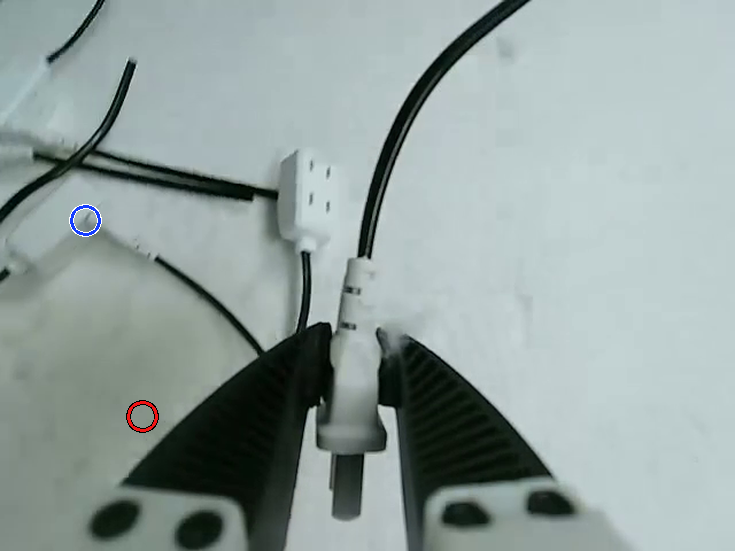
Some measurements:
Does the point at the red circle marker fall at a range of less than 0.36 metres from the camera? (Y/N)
Y.
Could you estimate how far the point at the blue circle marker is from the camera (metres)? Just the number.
0.271
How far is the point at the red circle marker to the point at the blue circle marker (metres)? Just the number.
0.106
